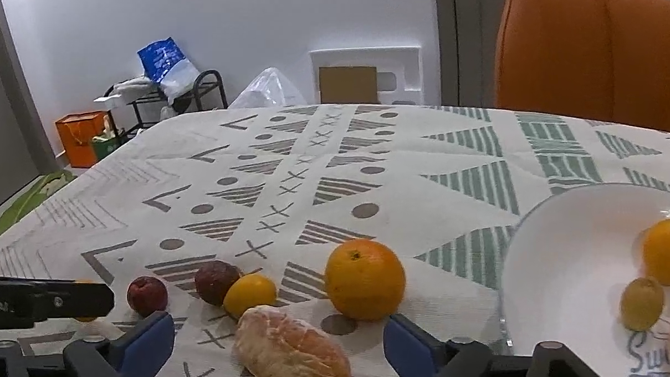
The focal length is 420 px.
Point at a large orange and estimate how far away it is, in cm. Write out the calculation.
Position in the image: (365, 279)
Edges: (365, 239), (365, 320)
Size in the image = 320 - 239 = 81 px
Real size ≈ 4.0 cm
Distance from the camera = focal length * real size / size in the image = 420 * 4.0 / 81 = 20.7 cm
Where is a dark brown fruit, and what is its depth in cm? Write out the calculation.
Position in the image: (214, 277)
Edges: (202, 299), (226, 262)
Size in the image = sqrt((226 - 202)^2 + (299 - 262)^2) = 44 px
Real size ≈ 2.5 cm
Distance from the camera = focal length * real size / size in the image = 420 * 2.5 / 44 = 23.9 cm
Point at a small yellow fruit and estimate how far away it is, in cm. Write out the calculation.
Position in the image: (254, 289)
Edges: (222, 304), (274, 283)
Size in the image = sqrt((274 - 222)^2 + (304 - 283)^2) = 56 px
Real size ≈ 3.0 cm
Distance from the camera = focal length * real size / size in the image = 420 * 3.0 / 56 = 22.5 cm
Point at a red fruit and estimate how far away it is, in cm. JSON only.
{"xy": [147, 294], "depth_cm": 23.0}
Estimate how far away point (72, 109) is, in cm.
235.9
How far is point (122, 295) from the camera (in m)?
0.254
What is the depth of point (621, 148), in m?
0.286
